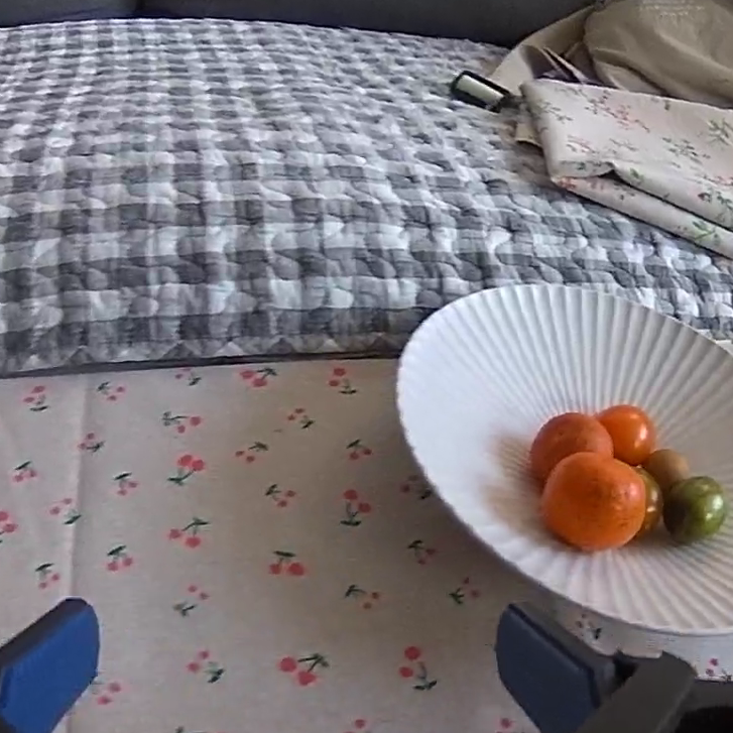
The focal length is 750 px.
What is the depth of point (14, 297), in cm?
37.0
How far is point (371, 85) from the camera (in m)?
0.590
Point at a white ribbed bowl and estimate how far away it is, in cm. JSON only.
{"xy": [517, 355], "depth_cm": 36.7}
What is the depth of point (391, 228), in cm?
40.4
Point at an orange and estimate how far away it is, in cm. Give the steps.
Pixel: (596, 501)
Edge pixels: (581, 549), (606, 456)
Span in the image = √((606 - 581)² + (549 - 456)²) = 96 px
Physical span ≈ 3.7 cm
Distance from the camera = focal length · physical span / span in the image = 750 · 3.7 / 96 = 28.9 cm
